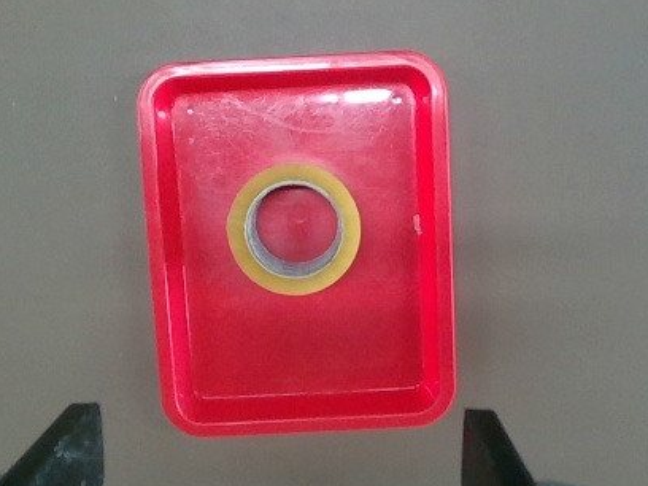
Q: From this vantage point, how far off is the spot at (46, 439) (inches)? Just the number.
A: 5.3
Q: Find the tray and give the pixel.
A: (293, 354)
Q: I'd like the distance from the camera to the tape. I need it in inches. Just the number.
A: 20.5
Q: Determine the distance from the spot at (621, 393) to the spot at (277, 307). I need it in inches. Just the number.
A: 13.2
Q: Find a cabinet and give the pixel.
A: cabinet not visible
